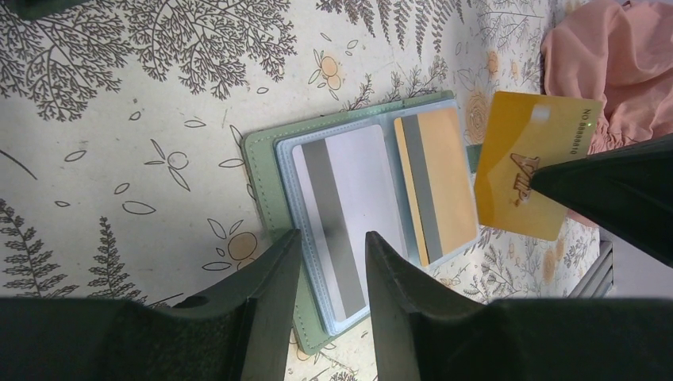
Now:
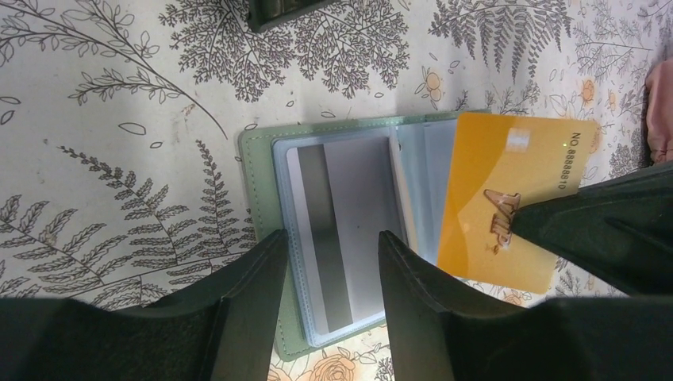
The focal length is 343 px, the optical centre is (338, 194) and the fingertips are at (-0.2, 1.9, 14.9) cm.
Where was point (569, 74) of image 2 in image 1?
[473, 46]
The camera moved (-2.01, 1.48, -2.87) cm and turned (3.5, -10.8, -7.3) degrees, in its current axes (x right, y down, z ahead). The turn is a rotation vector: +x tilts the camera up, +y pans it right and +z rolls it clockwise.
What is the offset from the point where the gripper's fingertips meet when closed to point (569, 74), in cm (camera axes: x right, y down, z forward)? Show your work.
In image 1: (473, 46)
Lens distortion: small
Without the rotation = (473, 46) rotated by (-3.5, 10.8, 7.3) degrees = (569, 80)
Parallax in y = 80 - 74 = 6 px, too small to triangulate
Estimated depth ≈ 27.0 cm
Right of the camera ≈ 18.5 cm
Down from the camera ≈ -9.6 cm
From the fingertips = (right, down, depth) - fingertips = (18.5, -9.6, 27.0) - (-0.2, 1.9, 14.9) = (18.7, -11.5, 12.1) cm
Would the fingertips close on that exact spot? no
